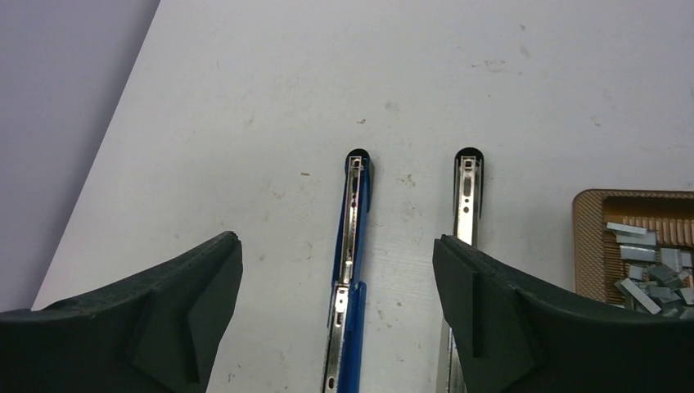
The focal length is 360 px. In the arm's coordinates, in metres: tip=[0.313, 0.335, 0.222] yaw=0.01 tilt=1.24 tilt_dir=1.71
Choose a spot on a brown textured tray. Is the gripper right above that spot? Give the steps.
Brown textured tray: pixel (659, 210)
Spot straight below the gripper: (418, 287)
Gap right in the image ≈ 0.197 m
Gap up in the image ≈ 0.049 m
Image right, in the arm's axes = (cos(yaw), sin(yaw)) = (cos(0.01), sin(0.01)) = (1.000, 0.010)
Image up, in the arm's axes = (-sin(yaw), cos(yaw)) = (-0.010, 1.000)
Move = gap right * image right + gap up * image up = 0.197 * (1.000, 0.010) + 0.049 * (-0.010, 1.000) = (0.197, 0.051) m
New position = tip + move = (0.313, 0.335) + (0.197, 0.051) = (0.510, 0.386) m
Length of the move = sqrt(0.197^2 + 0.051^2) = 0.203 m
Lined up (within 0.02 m)? 0.203 >= 0.02, so no
